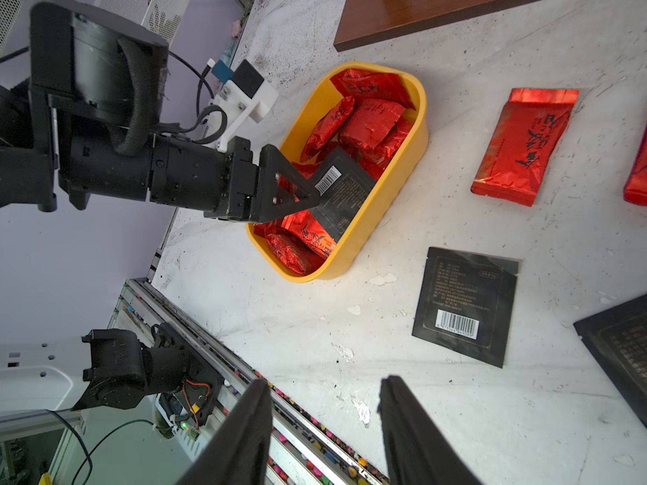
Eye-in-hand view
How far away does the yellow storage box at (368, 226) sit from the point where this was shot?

approximately 30.8 centimeters

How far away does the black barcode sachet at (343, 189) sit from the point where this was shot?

approximately 32.1 centimeters

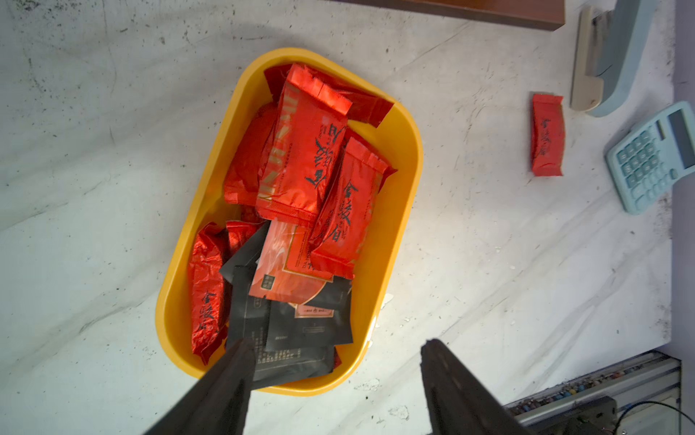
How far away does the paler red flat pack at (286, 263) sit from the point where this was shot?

approximately 18.9 centimeters

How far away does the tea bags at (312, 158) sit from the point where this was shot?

approximately 18.7 centimeters

